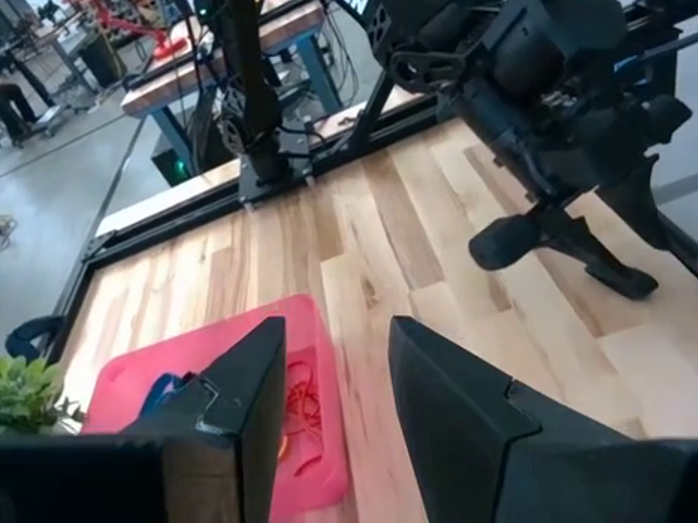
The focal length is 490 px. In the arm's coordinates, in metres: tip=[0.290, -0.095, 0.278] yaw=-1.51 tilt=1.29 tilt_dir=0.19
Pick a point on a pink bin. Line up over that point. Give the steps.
Pink bin: at (314, 468)
Where the gripper would land: below the image
Gap right in the image ≈ -0.129 m
Gap up in the image ≈ 0.140 m
Image right, in the arm's axes = (cos(yaw), sin(yaw)) = (cos(-1.51), sin(-1.51)) = (0.061, -0.998)
Image up, in the arm's axes = (-sin(yaw), cos(yaw)) = (0.998, 0.061)
Move = gap right × image right + gap up × image up = -0.129 × (0.061, -0.998) + 0.140 × (0.998, 0.061) = (0.132, 0.137) m
Goal = tip + move = (0.290, -0.095) + (0.132, 0.137) = (0.422, 0.042) m
Length of the move = √(0.132² + 0.137²) = 0.190 m
Lined up to begin with (within 0.02 m)? 0.190 ≥ 0.02, so no
